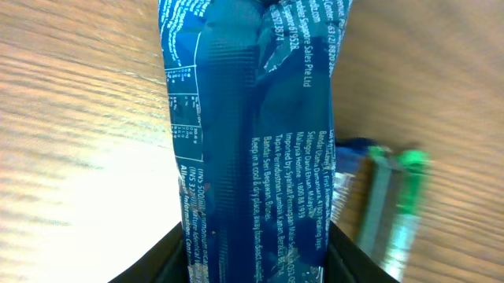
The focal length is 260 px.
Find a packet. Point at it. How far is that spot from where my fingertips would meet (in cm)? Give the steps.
Where the fingertips would meet: at (251, 232), depth ≈ 9.5 cm
Packet: at (250, 49), depth ≈ 5.7 cm
Ahead = object depth - fingertip depth = 5.7 - 9.5 = -3.8 cm
Right of the fingertips ≈ 0.0 cm
Down from the fingertips ≈ -5.4 cm
Straight-line distance = sqrt(ahead^2 + right^2 + down^2) = sqrt((-3.8)^2 + 0.0^2 + (-5.4)^2) = 6.6 cm
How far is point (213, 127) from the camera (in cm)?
5.9
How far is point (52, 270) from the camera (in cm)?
14.6
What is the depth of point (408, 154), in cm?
16.2
